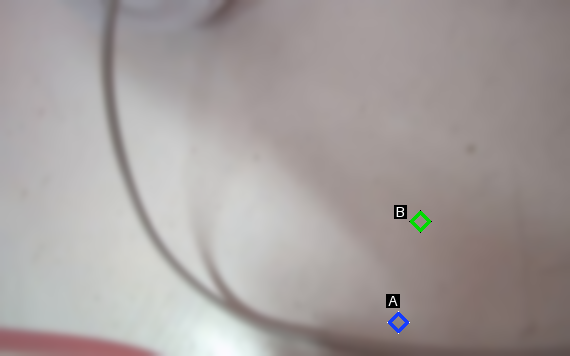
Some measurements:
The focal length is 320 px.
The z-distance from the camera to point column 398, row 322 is 10 centimeters.
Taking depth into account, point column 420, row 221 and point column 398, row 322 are 3 centimeters apart.
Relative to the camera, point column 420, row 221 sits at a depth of 11 centimeters.
